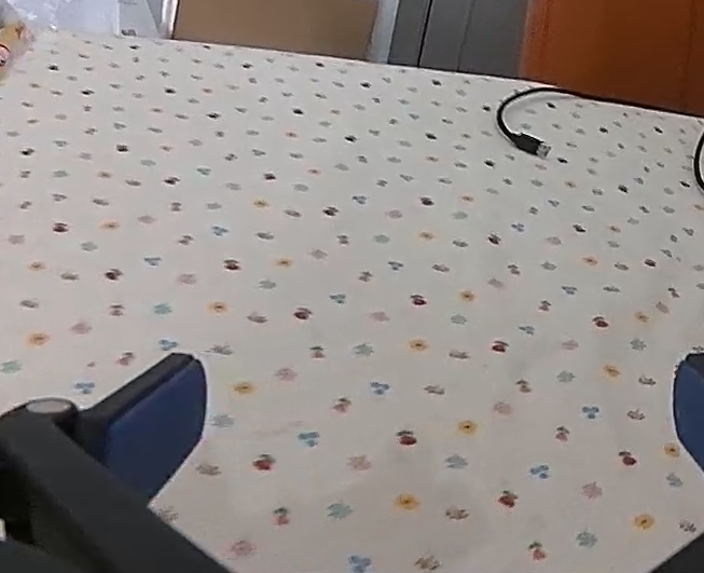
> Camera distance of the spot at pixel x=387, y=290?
Approximately 38.9 cm.
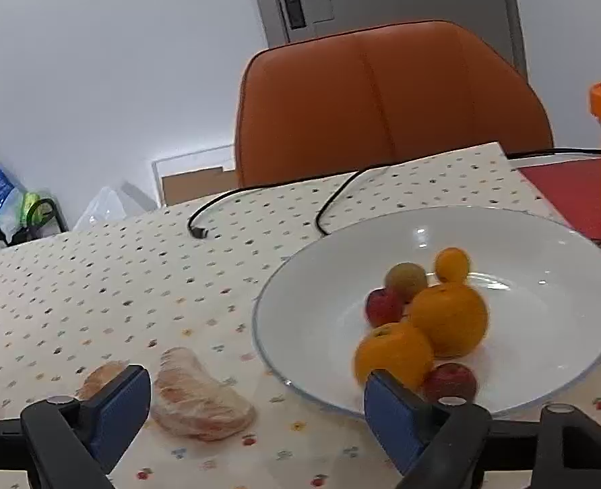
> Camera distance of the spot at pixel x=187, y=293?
Approximately 40.1 cm.
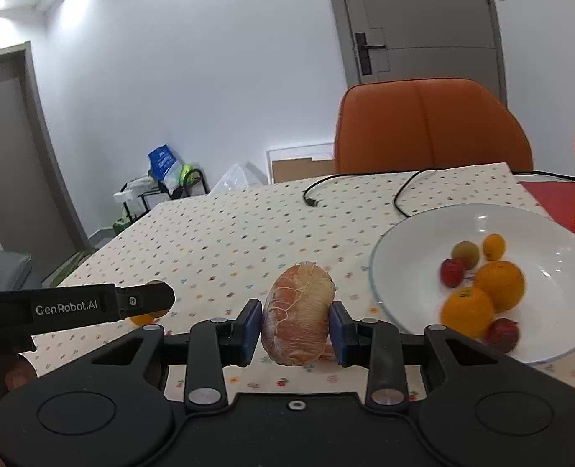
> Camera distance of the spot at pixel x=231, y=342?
Approximately 9.4 cm.
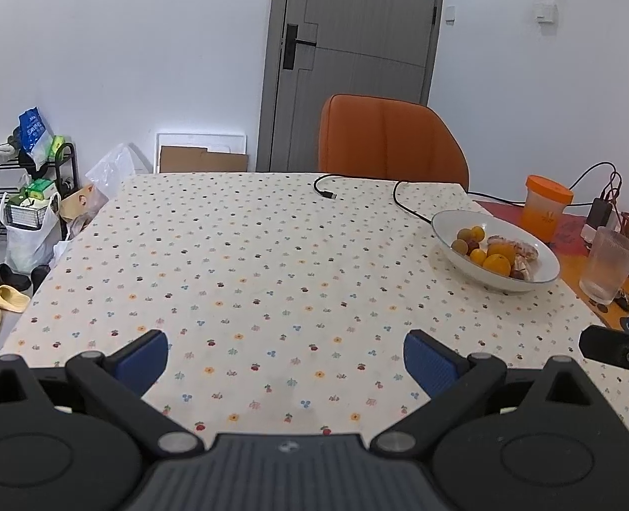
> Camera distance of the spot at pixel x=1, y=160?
Approximately 139.5 cm.
